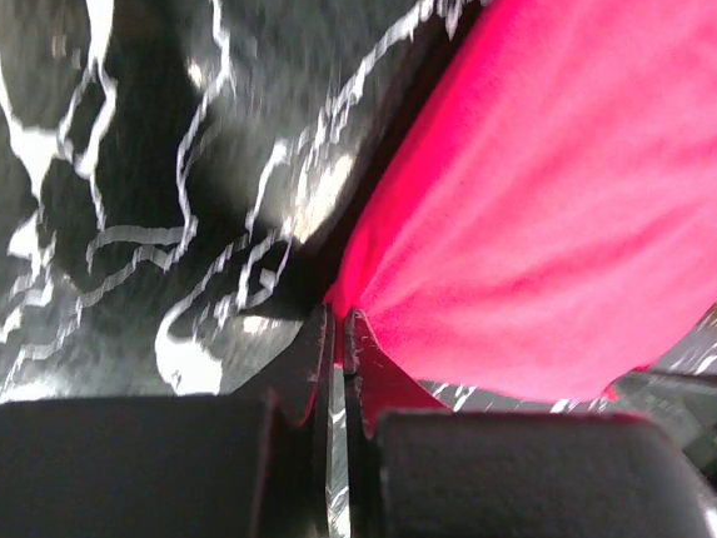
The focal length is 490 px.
what is distance of the point at (118, 374) to the camera
In cm, please. Answer in a sentence.
=> Its depth is about 12.9 centimeters.
Find the distance between the point at (463, 288) and the point at (1, 334). In cm, please. Tell me briefly.
=> roughly 13.4 centimeters
Depth to the point at (309, 237), please. In cm, please. Tell me briefly.
=> About 13.6 centimeters.
What's the camera depth reading for the point at (622, 278)? In cm, please. Answer in a sentence.
=> Its depth is about 21.5 centimeters.
Quick one: depth of the point at (463, 288)? In cm, please. Answer in a sentence.
=> The depth is 17.1 centimeters.
